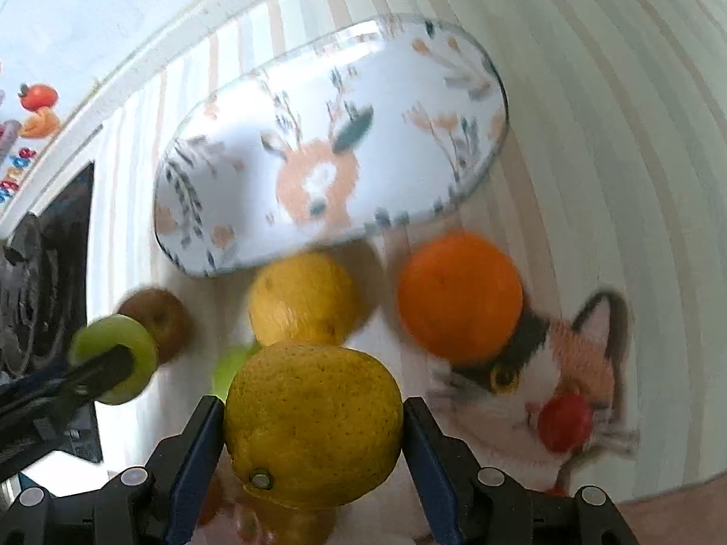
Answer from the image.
Once the picture is given a quarter turn to the left, is the brownish fruit located at x=151, y=305 positioned lower or higher than the lemon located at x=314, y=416? -> lower
Does a leftward nudge carry the brownish fruit located at x=151, y=305 toward the centre or away from the centre of the image? -> away from the centre
In a top-to-bottom list of what's in the photo, would the brownish fruit located at x=151, y=305 be placed ahead of the lemon? -> yes
Under the convention that brightness falls off with distance from the lens in a depth image, which object shows up more dimly, the brownish fruit located at x=151, y=305 or the lemon? -> the brownish fruit
With one ping from a sonar on the camera, would it pick up the echo off the brownish fruit located at x=151, y=305 after the one off the lemon? -> yes
